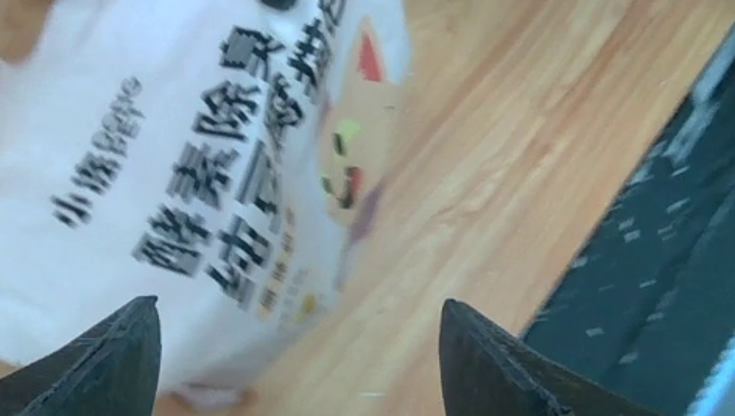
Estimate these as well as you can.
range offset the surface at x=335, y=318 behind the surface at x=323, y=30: 13.6 centimetres.
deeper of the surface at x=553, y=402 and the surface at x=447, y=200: The surface at x=447, y=200.
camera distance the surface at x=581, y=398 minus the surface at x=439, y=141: -35.7 centimetres.
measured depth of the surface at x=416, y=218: 44.2 centimetres.
